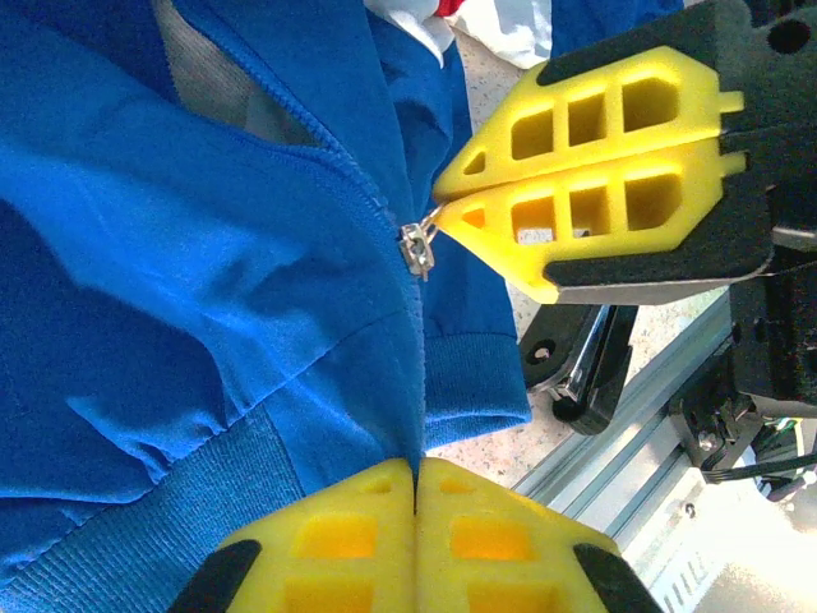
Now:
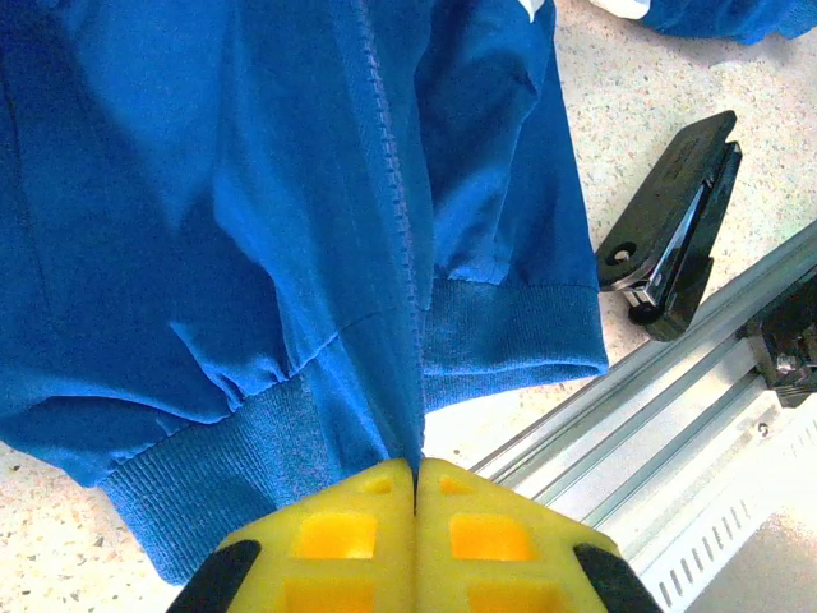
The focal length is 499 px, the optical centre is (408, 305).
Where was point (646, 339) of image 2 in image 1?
[572, 431]
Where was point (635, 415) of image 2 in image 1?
[567, 510]
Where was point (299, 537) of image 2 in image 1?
on the gripper
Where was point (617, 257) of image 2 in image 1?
[537, 355]
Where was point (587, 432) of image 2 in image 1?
hidden
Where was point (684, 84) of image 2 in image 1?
hidden
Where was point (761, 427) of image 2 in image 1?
[688, 507]
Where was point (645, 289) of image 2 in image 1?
[566, 386]
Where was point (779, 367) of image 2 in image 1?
[701, 444]
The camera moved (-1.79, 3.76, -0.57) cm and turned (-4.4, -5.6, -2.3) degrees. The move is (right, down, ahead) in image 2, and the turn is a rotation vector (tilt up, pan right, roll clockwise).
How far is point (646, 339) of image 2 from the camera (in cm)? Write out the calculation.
In image 1: (572, 431)
Lens distortion: small
Corrected for the turn = (572, 431) rotated by (4.4, 5.6, 2.3) degrees = (620, 402)
Disparity in y = 402 − 339 = 63 px
Pixels from centre = 402 − 305 = 97 px
Depth = (focal length × move down − pixels from centre × move ahead) / disparity = (499 × 3.76 − 97 × (-0.57)) / 63 = (1876.24 − (-55.29)) / 63 = 1931.53 / 63 = 30.7 cm
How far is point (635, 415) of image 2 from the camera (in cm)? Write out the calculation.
In image 1: (567, 510)
Lens distortion: small
Corrected for the turn = (567, 510) rotated by (4.4, 5.6, 2.3) degrees = (609, 480)
Disparity in y = 480 − 415 = 65 px
Pixels from centre = 480 − 305 = 175 px
Depth = (focal length × move down − pixels from centre × move ahead) / disparity = (499 × 3.76 − 175 × (-0.57)) / 65 = (1876.24 − (-99.75)) / 65 = 1975.99 / 65 = 30.4 cm
